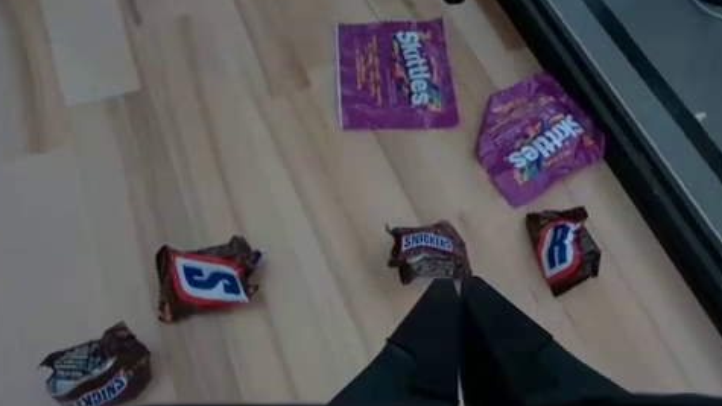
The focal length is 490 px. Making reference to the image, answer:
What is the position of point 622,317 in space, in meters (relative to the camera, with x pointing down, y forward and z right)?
(0.063, 0.260, 0.144)

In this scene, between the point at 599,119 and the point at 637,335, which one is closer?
the point at 637,335

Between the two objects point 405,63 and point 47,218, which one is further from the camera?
point 405,63

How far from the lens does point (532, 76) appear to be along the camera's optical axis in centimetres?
32.6

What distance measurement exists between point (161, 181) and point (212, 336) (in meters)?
0.092

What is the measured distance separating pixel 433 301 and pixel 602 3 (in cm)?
187.4

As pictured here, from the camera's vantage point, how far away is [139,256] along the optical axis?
260 millimetres

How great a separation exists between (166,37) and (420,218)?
199 millimetres

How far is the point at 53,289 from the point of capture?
0.250m

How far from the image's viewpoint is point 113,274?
0.255 m

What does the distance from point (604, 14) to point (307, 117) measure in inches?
65.26

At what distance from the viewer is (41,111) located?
11.57 inches

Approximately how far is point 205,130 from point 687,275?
0.956 feet

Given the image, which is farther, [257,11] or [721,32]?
[721,32]

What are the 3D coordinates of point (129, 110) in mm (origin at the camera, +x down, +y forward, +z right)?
(-54, 298, -134)

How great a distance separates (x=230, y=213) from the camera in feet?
0.897

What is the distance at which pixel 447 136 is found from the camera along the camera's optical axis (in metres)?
0.305

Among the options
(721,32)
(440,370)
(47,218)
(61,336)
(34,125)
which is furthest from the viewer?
(721,32)

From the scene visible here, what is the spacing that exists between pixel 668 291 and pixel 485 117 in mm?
147

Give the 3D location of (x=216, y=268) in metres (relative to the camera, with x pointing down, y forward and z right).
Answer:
(0.031, 0.239, -0.068)

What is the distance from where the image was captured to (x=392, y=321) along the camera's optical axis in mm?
252

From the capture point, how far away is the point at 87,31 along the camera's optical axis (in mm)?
322

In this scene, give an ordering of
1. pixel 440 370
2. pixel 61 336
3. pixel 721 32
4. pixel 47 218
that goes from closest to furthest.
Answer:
pixel 440 370 < pixel 61 336 < pixel 47 218 < pixel 721 32
